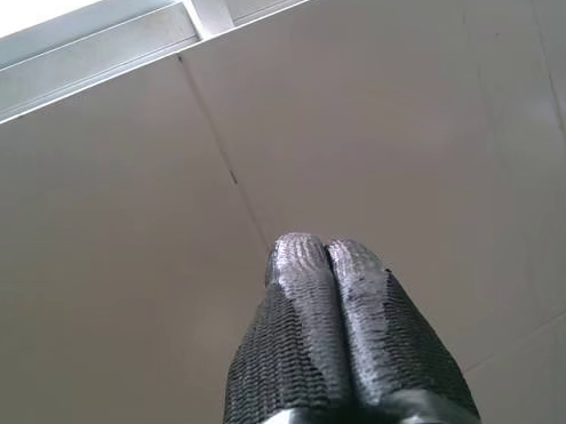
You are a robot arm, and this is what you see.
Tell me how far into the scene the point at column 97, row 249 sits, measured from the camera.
~20.2 centimeters
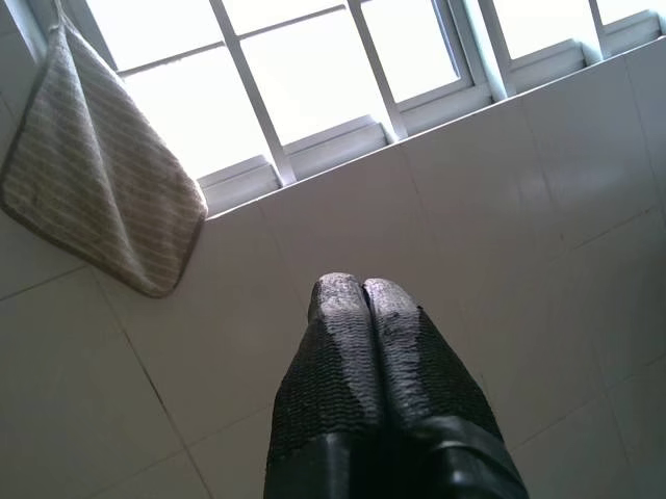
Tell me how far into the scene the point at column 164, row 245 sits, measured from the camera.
~42.9 centimeters
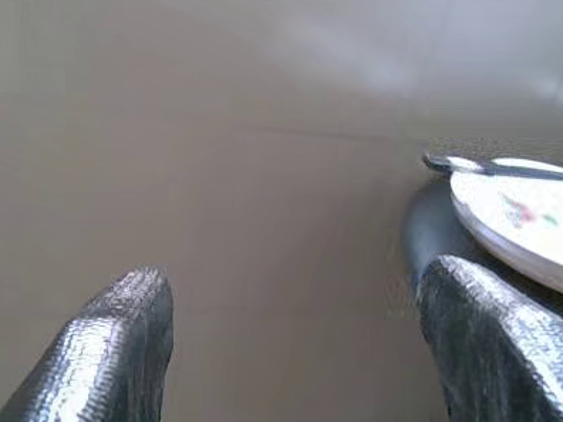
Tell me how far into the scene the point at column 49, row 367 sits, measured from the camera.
~6.5 centimeters
